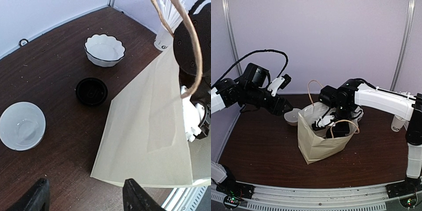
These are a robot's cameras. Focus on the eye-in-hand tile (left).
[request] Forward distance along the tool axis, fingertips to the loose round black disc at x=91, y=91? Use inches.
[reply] 14 in.
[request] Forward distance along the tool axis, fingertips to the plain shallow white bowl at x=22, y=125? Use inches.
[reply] 10 in.
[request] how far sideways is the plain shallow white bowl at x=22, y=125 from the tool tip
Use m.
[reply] Left: 0.16 m.
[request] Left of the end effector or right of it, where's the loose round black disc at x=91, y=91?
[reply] Right.
